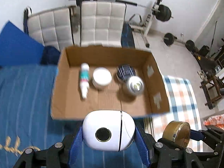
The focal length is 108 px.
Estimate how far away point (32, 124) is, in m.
0.305
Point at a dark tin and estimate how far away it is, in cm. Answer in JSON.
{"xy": [125, 72], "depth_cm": 40.2}
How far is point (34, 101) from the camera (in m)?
0.338
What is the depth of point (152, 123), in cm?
36.6
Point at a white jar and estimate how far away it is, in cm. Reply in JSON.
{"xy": [101, 79], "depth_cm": 37.1}
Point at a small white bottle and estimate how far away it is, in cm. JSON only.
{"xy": [84, 80], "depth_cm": 36.6}
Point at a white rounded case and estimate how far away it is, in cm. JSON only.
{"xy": [108, 130], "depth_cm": 9.9}
